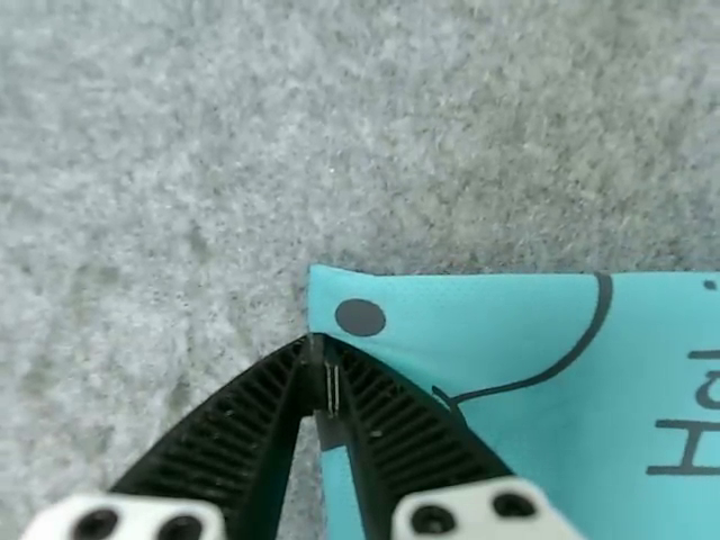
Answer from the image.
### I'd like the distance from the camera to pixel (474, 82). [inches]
Approximately 5.2 inches.

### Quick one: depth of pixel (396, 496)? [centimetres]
Approximately 7.9 centimetres.

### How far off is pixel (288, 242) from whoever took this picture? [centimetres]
That's 13.8 centimetres.

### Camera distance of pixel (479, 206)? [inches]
Close to 5.4 inches.

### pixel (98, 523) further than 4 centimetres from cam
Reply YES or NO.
YES

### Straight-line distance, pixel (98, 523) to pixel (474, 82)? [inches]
approx 4.8 inches

